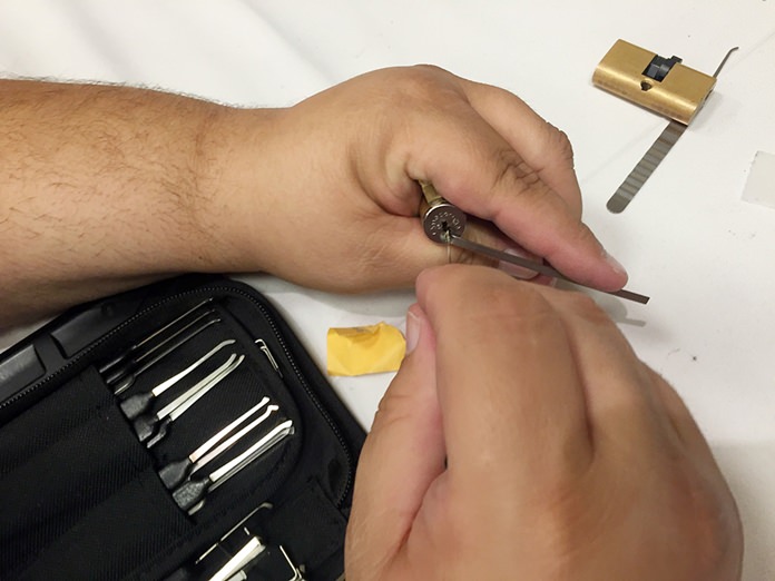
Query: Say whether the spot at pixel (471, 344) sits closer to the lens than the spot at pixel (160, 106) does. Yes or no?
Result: Yes.
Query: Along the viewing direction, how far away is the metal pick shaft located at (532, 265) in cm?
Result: Estimated at 36.2 cm.
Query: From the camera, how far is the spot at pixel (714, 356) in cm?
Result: The camera is 39.1 cm from the spot at pixel (714, 356).
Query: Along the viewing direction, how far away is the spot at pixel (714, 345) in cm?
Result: I'd say 39.3 cm.
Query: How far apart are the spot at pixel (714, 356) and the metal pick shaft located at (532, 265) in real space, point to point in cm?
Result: About 9.1 cm apart.
